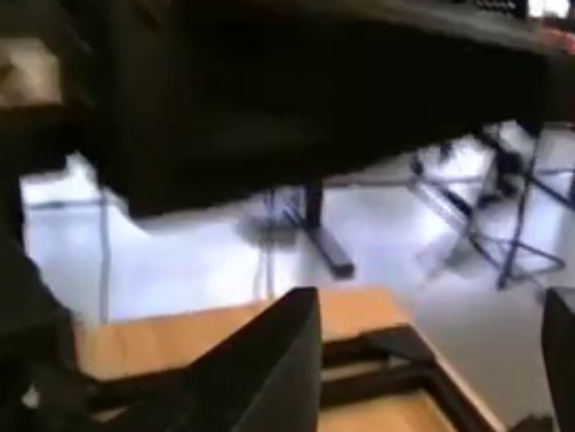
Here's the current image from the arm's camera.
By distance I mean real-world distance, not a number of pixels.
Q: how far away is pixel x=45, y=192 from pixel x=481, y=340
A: Roughly 186.4 centimeters.
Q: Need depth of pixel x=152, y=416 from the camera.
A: It's about 6.8 centimeters away.
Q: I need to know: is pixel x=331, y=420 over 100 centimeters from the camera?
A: No.
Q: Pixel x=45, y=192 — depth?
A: 296.2 centimeters, roughly.
